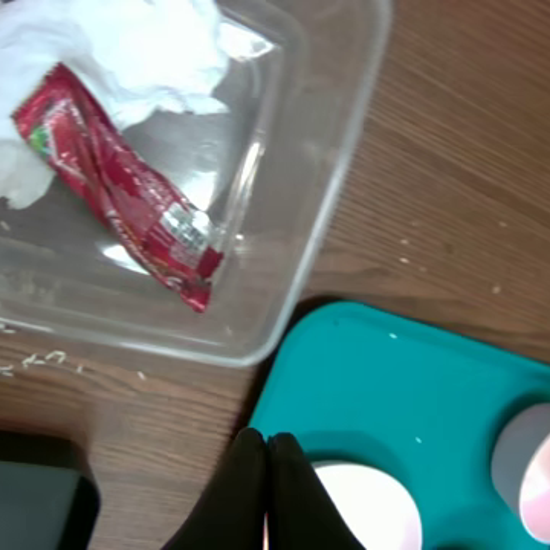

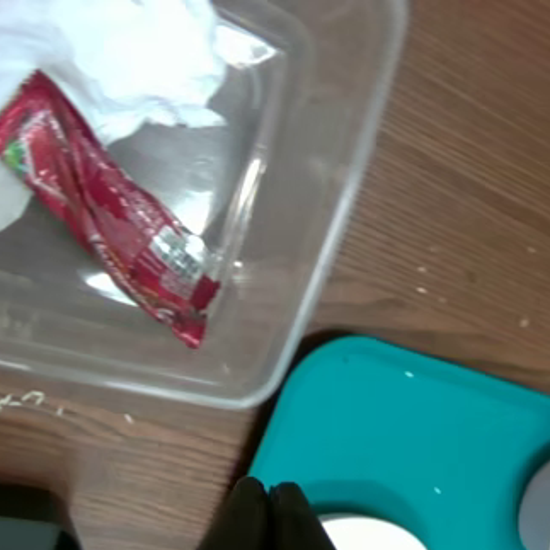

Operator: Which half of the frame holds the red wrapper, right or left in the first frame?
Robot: left
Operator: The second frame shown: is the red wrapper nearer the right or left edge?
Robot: left
